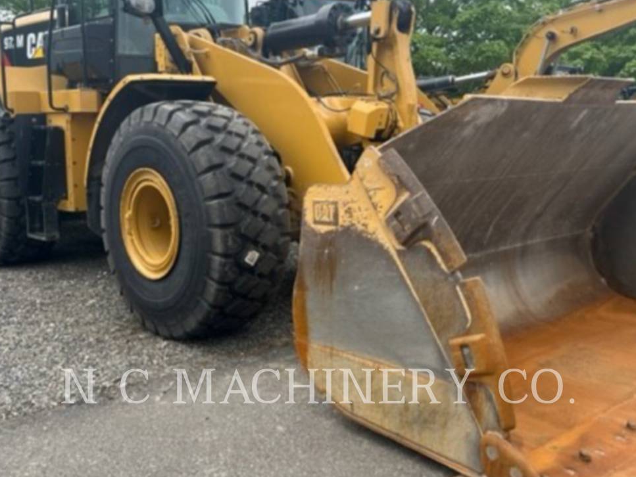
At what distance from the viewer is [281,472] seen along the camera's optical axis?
3.05m

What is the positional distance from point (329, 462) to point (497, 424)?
2.49 feet

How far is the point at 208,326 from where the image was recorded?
4319 millimetres

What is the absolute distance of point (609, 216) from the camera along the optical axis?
5.08 metres

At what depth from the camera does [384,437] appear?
3.26 meters

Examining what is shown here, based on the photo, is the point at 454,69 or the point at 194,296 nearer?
the point at 194,296

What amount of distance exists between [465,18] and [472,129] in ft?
30.6

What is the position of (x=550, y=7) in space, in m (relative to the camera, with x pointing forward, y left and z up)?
(13.04, -4.01, 3.98)

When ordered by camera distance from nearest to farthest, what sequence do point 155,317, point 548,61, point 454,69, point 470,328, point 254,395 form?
1. point 470,328
2. point 254,395
3. point 155,317
4. point 548,61
5. point 454,69

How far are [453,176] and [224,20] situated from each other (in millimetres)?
2890

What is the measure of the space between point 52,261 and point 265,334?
10.1 feet

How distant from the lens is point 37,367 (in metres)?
4.11

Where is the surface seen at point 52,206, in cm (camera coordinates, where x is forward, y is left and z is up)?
(602, 212, 25)

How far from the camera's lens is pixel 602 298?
4925 millimetres

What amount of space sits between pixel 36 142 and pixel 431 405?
14.7 ft

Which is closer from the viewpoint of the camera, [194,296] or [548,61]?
[194,296]

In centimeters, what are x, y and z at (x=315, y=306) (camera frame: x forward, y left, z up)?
(335, 1, -30)

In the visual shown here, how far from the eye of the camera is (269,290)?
4.30 meters

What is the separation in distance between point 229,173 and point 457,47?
9.40 meters

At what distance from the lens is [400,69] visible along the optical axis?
4751 millimetres

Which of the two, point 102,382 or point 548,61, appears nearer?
point 102,382

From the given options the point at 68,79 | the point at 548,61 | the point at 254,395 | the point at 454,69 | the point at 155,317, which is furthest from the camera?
the point at 454,69

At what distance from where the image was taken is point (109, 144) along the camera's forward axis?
5.29 meters
